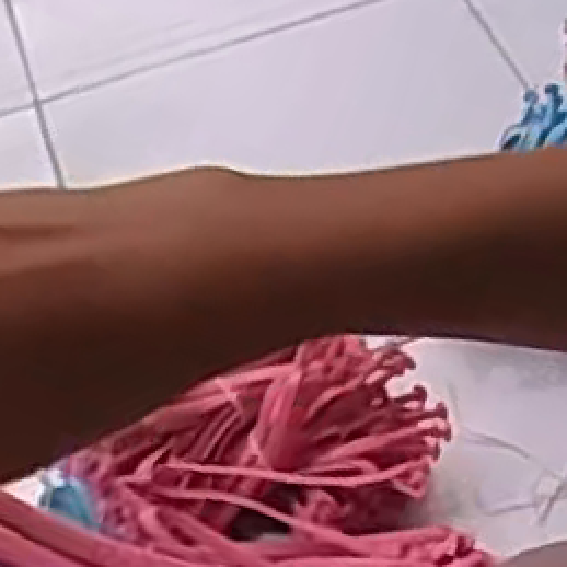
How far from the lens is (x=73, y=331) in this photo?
0.866 ft

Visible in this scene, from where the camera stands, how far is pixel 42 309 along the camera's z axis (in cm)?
26.0

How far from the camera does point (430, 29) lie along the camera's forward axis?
119.7 cm

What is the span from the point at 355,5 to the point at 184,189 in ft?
3.047

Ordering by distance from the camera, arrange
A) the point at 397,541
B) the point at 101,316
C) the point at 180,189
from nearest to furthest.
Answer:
the point at 101,316, the point at 180,189, the point at 397,541

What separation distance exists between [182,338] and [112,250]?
2.2cm

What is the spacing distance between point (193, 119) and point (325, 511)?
20.01 inches

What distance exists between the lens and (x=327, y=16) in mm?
1184

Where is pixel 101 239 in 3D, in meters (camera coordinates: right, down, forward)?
(-0.036, -0.009, 0.276)

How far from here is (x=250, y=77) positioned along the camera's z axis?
1211 millimetres

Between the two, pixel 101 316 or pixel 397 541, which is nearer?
pixel 101 316

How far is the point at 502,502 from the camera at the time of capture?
34.16 inches

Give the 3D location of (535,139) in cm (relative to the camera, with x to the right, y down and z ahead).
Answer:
(18.4, -10.6, 99.1)

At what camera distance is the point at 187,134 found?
125.1cm

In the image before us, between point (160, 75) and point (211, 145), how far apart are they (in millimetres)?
92

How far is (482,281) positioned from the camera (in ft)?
1.058

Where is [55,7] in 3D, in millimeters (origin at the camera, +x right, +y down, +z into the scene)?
(-248, -302, 1534)

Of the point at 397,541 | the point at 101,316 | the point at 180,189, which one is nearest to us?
the point at 101,316

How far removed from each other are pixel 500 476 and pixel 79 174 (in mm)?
548

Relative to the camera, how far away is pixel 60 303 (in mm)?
262

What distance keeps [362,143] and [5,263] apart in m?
1.045
